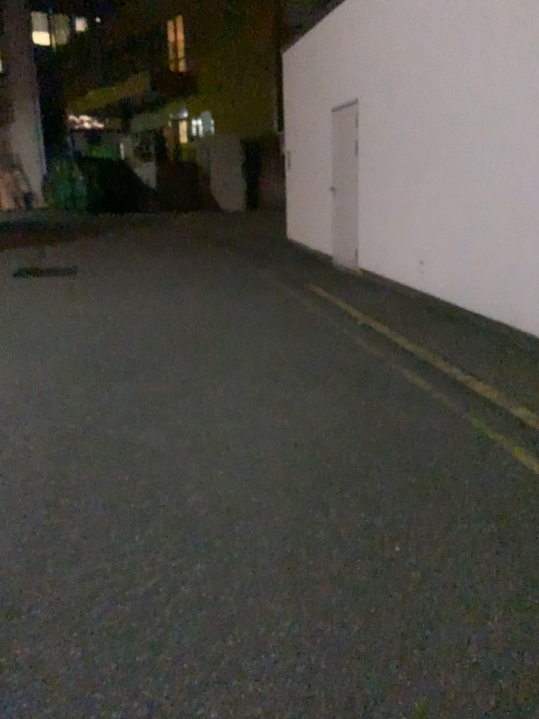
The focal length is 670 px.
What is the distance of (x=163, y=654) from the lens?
2001 millimetres

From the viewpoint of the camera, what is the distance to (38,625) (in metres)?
2.12

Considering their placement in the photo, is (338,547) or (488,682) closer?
(488,682)

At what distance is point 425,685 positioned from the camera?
6.18 feet

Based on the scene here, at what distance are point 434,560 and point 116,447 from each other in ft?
5.74

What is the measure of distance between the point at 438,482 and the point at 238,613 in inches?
50.8

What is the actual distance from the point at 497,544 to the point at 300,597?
84 cm

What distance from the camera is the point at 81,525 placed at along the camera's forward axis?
2722 millimetres

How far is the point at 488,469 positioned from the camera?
3.22 m

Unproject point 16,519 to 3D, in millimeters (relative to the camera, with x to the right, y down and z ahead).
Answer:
(-1053, 666, 2773)

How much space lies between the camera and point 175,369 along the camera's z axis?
4.74 m

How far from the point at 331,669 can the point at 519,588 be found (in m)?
0.79

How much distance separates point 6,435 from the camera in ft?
12.0

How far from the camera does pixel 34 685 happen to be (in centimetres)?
189

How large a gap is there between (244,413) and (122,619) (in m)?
1.89

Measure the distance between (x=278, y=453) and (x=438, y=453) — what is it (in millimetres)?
803

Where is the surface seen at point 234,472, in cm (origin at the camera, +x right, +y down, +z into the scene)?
(-16, 54, 319)

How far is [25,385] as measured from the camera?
14.7ft

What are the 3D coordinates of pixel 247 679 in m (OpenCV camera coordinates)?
(-0.06, 0.90, 1.91)
